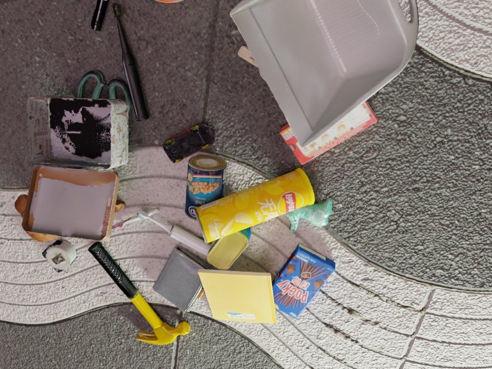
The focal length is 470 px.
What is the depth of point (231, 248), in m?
0.909
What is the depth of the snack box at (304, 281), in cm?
97.8
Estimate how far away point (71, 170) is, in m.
0.831
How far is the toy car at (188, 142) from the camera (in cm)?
89.8
